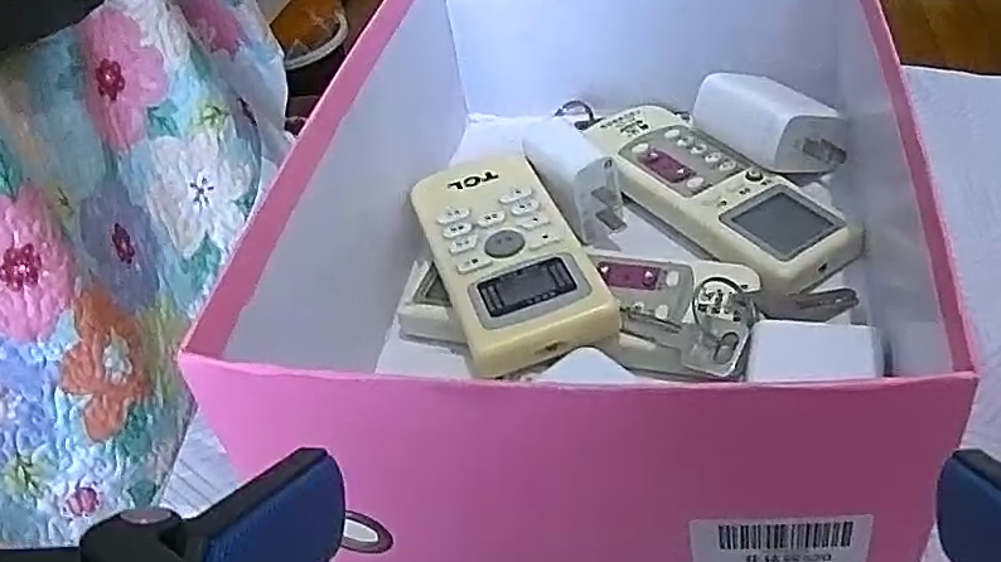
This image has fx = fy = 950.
After an up-down flip of the picture, where would the cream remote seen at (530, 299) sit relative to the white plug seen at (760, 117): left or right?
Answer: left
In the picture, if the cream remote slid a little to the right, would the sideways gap between the cream remote and the white plug widen?
Answer: no
